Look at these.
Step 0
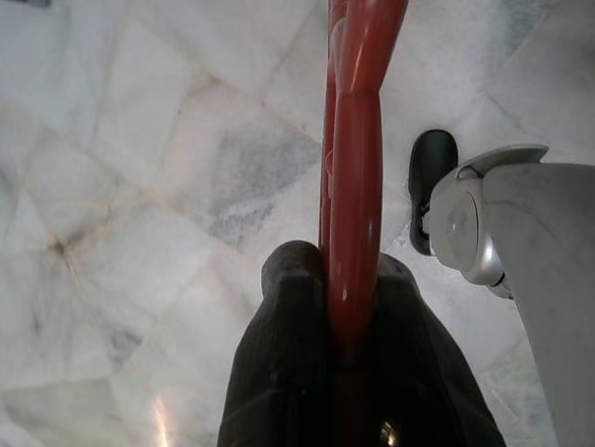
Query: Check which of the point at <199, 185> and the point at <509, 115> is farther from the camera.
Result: The point at <199, 185>
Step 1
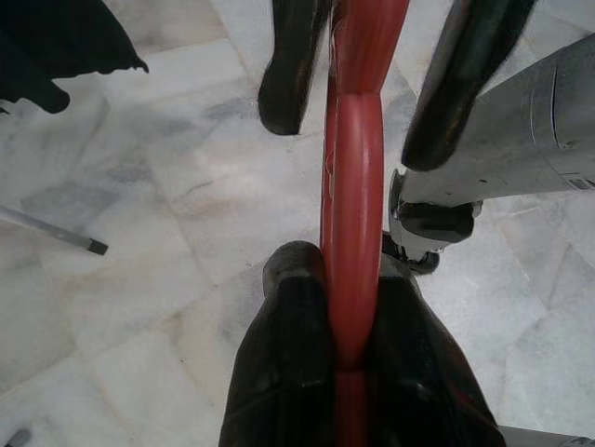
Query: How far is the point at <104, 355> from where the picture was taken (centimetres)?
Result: ~75.3 cm
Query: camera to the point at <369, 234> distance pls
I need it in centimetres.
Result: ~6.4 cm
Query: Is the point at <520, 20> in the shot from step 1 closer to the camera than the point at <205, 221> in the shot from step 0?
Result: Yes
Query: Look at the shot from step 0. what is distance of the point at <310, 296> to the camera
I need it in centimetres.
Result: ~6.8 cm
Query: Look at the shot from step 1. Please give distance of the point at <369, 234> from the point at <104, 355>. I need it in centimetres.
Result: ~84.3 cm
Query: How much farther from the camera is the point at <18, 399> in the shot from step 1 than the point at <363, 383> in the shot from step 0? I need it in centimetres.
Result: 67.5 cm
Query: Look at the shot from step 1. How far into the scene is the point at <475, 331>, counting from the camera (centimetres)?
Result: ~78.7 cm
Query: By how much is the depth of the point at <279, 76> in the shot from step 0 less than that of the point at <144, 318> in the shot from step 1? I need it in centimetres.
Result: 15.6 cm
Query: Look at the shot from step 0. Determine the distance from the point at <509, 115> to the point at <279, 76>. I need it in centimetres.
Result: ~36.4 cm
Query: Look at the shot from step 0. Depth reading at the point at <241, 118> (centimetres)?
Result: ~63.8 cm
